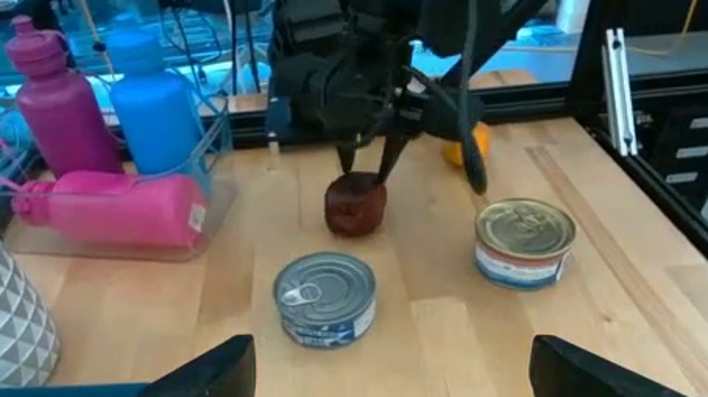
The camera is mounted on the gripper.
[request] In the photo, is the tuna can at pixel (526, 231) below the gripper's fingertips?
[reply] No.
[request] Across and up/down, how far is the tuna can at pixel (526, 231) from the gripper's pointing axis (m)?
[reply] Move 0.153 m to the right and 0.066 m down.
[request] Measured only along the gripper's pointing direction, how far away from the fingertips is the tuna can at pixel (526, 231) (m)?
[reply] Around 0.335 m to go.
